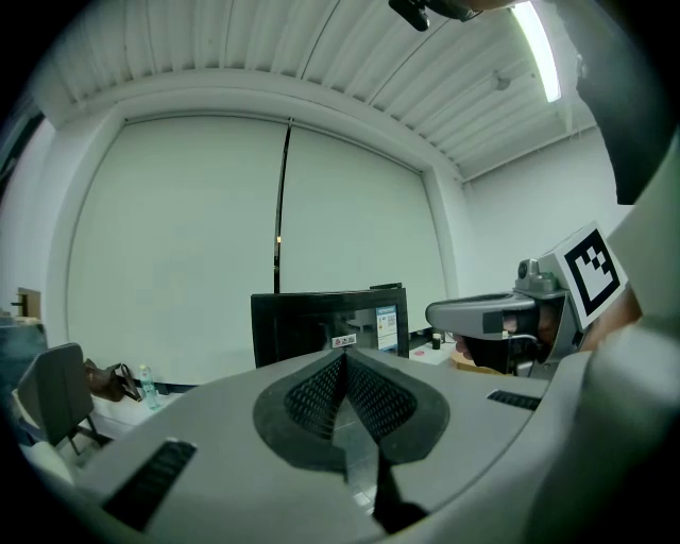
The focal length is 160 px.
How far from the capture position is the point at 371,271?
1.26 meters

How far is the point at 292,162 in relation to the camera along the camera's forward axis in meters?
1.12

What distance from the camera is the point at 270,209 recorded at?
988 millimetres

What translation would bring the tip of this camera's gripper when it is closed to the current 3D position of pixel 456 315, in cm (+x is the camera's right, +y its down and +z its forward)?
(9.9, -1.3, 1.7)

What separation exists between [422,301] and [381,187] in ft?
3.94

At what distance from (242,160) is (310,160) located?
545mm

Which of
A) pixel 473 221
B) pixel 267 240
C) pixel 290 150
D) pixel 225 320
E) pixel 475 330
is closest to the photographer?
pixel 475 330

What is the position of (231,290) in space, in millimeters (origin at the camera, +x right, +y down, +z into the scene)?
(-633, 113, 822)

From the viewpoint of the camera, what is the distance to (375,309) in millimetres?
369

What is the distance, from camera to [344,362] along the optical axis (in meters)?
0.10

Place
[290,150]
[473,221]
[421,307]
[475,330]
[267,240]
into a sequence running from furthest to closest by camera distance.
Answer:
[473,221] → [421,307] → [290,150] → [267,240] → [475,330]

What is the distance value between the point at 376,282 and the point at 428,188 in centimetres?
151.8

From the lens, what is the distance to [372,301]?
367 millimetres

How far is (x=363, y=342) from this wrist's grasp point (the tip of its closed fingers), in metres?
0.26

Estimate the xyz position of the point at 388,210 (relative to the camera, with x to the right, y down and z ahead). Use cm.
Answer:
(45.9, -58.0, 145.4)

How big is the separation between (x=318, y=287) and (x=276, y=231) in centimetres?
46.8

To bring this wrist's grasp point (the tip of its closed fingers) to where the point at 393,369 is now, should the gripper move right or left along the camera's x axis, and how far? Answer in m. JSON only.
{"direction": "right", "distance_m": 0.020}

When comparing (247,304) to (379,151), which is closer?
(247,304)

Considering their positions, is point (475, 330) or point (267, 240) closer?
point (475, 330)

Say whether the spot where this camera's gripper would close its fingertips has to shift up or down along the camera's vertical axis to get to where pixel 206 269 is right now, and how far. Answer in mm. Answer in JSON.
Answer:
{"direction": "up", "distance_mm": 64}

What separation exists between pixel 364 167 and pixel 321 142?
48.4 centimetres

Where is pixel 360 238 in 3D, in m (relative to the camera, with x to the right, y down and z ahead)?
(0.163, -0.264, 1.272)

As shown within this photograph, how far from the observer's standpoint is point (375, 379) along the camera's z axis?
7.5 centimetres

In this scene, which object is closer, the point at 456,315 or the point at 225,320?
the point at 456,315

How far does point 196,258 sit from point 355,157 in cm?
159.0

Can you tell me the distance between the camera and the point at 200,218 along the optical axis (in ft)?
2.54

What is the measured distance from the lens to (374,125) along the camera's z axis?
1292 millimetres
